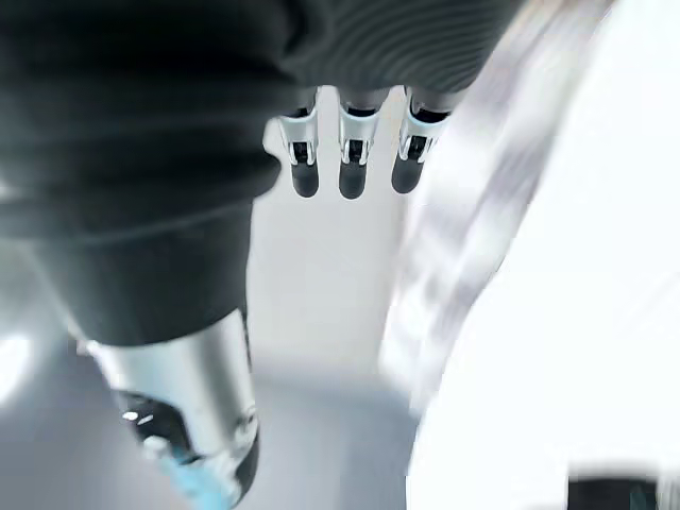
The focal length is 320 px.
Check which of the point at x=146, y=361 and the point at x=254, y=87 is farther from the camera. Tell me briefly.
Looks like the point at x=146, y=361.
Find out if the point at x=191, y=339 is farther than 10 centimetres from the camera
no
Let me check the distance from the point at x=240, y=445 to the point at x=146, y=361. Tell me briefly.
About 5.7 centimetres, straight-line.
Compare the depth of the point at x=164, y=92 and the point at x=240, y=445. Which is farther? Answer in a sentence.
The point at x=240, y=445 is farther.
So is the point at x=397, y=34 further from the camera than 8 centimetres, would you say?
no
